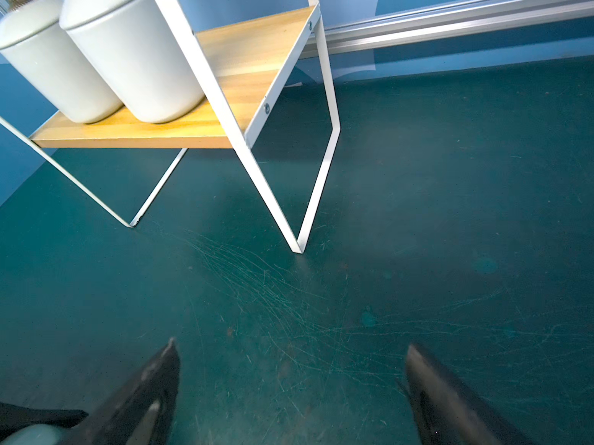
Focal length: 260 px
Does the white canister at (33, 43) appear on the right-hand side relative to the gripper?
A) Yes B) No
B)
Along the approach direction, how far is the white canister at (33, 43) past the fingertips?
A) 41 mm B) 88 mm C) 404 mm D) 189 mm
D)
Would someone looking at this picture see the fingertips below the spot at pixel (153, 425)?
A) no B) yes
A)
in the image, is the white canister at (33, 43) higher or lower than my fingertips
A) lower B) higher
B)
